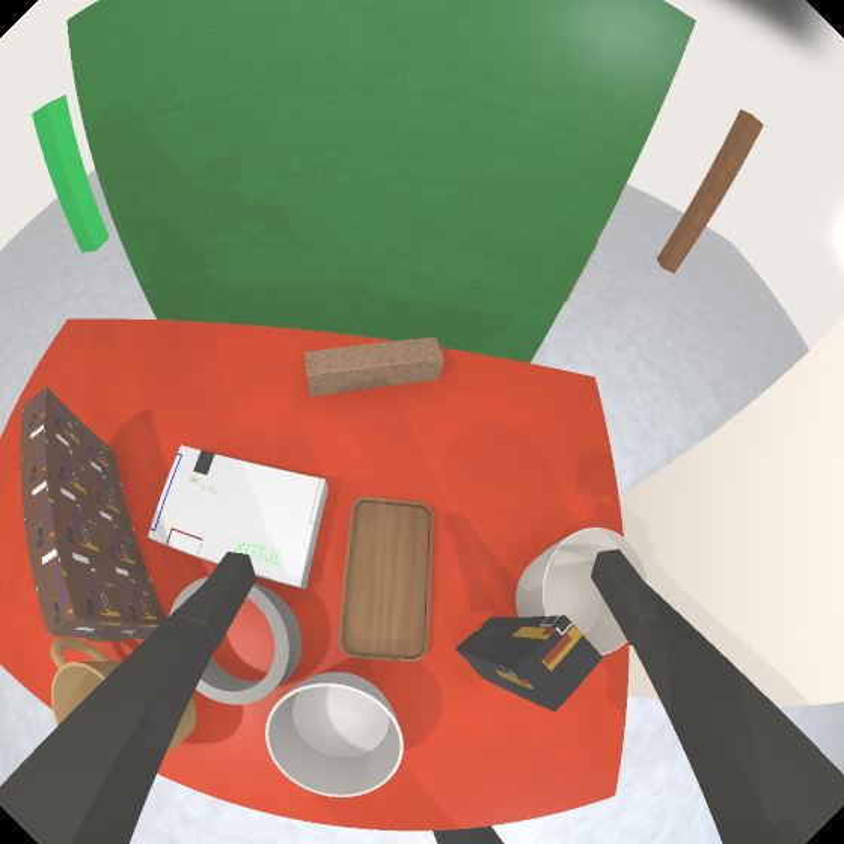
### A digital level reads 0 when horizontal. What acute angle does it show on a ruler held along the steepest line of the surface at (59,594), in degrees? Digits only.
1

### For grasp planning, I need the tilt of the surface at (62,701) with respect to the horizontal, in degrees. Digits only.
89

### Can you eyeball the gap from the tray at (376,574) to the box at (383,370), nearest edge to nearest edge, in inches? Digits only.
5

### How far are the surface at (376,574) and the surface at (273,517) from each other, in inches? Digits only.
4

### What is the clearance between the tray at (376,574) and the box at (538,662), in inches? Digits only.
1

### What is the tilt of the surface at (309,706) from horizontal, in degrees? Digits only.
0

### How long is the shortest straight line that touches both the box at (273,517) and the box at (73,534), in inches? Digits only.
1

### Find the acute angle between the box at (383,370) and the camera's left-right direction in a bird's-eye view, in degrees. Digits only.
15

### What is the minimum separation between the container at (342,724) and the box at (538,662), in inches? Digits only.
3

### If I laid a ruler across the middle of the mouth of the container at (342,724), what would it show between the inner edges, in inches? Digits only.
3

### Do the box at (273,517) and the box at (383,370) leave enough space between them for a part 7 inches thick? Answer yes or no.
No.

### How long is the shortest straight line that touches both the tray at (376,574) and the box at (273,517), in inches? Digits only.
1

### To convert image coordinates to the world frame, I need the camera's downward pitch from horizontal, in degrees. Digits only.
59

